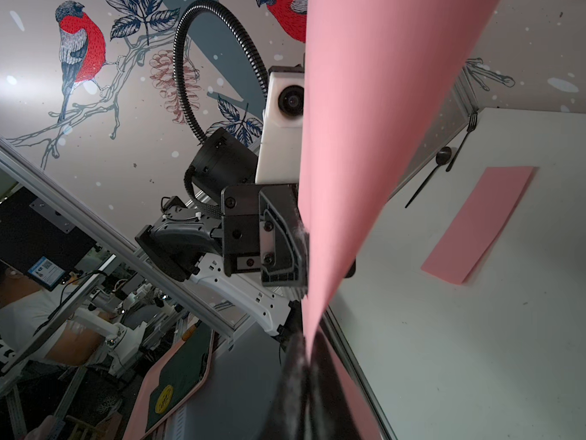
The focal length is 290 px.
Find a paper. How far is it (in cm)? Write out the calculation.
Location: (485, 212)
Opposite edges: (441, 278), (515, 166)
Size in the image = sqrt((515 - 441)^2 + (278 - 166)^2) = 134 px
Real size ≈ 30.3 cm
Depth = focal length * real size / size in the image = 290 * 30.3 / 134 = 65.6 cm
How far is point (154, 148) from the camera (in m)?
0.728
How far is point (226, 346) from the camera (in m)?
0.858
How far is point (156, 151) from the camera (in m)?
0.731
